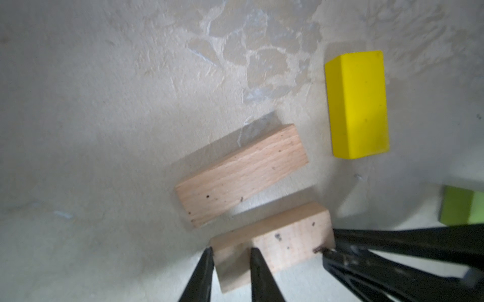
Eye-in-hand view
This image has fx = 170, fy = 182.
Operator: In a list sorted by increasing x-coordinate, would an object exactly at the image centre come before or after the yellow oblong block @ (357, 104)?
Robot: Before.
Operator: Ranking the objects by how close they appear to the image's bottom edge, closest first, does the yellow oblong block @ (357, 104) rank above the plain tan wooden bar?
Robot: No.
